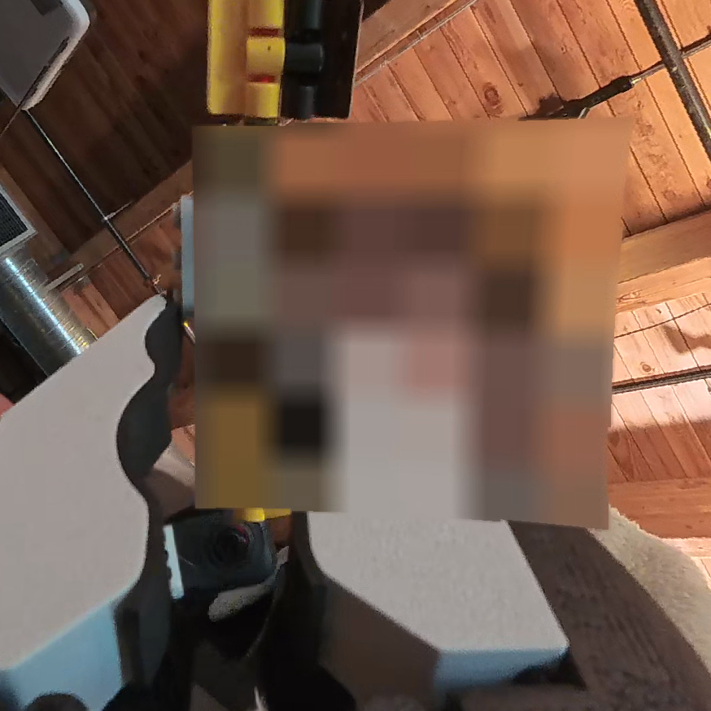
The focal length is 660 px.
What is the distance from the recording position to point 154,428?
0.315ft

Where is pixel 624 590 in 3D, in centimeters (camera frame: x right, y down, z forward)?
(2.8, 2.6, 7.8)

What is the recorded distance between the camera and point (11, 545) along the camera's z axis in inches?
2.74

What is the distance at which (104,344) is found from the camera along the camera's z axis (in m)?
0.106

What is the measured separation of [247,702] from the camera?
0.536ft

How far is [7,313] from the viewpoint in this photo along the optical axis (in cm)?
364.0

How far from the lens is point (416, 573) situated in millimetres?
75

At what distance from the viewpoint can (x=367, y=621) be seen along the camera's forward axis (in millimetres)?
69

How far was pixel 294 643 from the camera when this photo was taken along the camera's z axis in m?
0.189

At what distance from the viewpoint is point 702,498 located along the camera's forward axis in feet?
10.639
